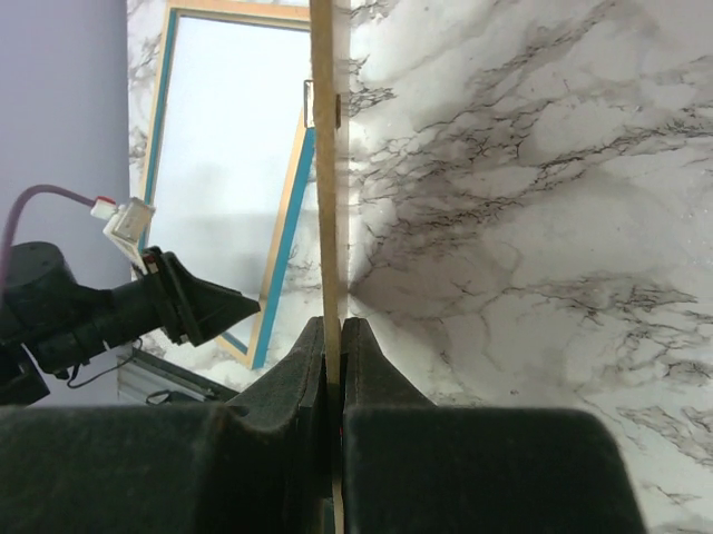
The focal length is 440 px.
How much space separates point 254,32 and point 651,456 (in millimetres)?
608

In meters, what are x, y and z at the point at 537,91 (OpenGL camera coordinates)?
(0.146, 0.145, -0.355)

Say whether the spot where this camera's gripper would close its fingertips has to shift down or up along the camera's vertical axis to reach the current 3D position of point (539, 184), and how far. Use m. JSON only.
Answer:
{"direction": "up", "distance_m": 0.090}

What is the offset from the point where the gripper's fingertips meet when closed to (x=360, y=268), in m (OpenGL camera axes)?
(0.007, 0.020, -0.327)

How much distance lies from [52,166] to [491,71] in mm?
718

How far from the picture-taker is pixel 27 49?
683mm

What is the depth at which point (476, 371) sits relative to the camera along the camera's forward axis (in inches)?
15.90

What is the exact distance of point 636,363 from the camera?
0.327 m

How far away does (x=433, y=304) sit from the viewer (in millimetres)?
425

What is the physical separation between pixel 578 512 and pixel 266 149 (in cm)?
56.3

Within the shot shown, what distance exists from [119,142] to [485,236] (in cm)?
72.1

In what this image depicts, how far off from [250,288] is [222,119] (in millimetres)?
237

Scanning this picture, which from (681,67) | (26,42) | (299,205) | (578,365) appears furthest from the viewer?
(26,42)

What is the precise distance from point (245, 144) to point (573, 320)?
0.443m

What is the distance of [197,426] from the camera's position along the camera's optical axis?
0.108 ft

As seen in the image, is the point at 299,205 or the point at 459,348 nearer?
the point at 459,348

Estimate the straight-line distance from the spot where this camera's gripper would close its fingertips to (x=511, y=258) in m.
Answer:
0.268

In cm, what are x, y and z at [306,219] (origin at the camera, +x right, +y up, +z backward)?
(-6.2, 5.9, -51.8)

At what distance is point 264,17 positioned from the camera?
0.536 metres

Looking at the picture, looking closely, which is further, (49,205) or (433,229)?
(49,205)

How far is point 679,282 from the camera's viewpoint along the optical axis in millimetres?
308

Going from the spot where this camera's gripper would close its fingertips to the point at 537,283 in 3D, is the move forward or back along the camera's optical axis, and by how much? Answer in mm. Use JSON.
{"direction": "forward", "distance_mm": 217}

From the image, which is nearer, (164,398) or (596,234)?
(596,234)

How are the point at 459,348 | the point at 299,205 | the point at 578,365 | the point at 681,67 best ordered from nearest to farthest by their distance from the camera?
the point at 681,67 → the point at 578,365 → the point at 459,348 → the point at 299,205

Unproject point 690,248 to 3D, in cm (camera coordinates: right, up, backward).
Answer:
(23.1, 1.5, -30.2)

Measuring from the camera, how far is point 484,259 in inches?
15.46

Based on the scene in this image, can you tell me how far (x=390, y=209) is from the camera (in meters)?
0.448
